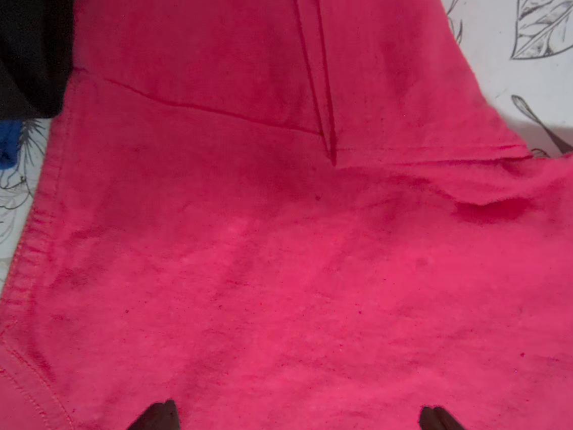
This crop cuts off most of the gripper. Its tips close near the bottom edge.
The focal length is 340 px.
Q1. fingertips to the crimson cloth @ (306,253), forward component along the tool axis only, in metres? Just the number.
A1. 0.075

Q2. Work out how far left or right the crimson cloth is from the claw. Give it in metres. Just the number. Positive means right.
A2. +0.002

